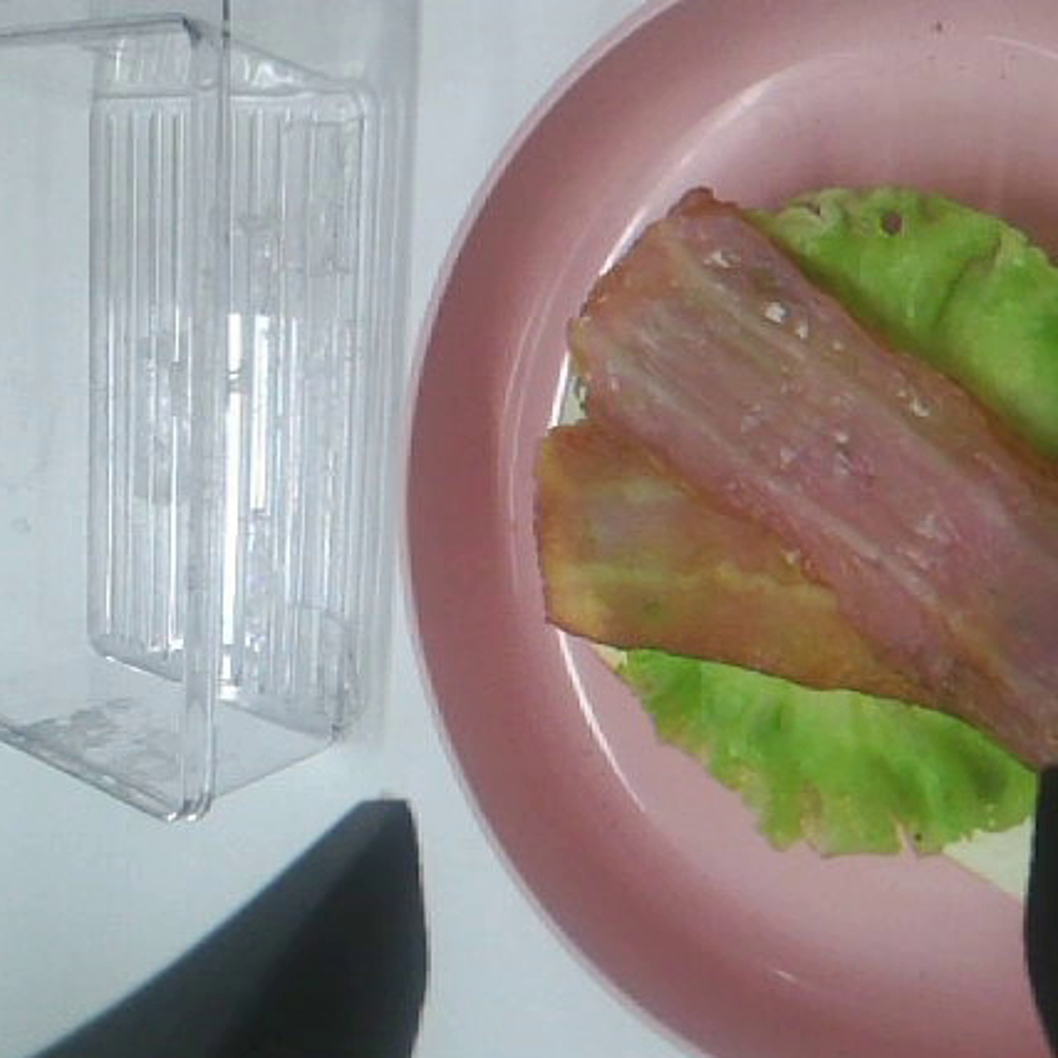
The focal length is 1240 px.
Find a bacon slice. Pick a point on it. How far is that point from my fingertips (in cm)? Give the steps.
Where the fingertips would meet: at (702, 871), depth: about 12.0 cm
Bacon slice: at (1051, 620), depth: about 18.9 cm
Ahead = object depth - fingertip depth = 18.9 - 12.0 = 6.9 cm
Right of the fingertips: about 5.3 cm
Down from the fingertips: about -2.0 cm
Distance = sqrt(ahead^2 + right^2 + down^2) = sqrt(6.9^2 + 5.3^2 + (-2.0)^2) = 8.9 cm
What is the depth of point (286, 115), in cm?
32.4
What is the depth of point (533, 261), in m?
0.259
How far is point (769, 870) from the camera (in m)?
0.258
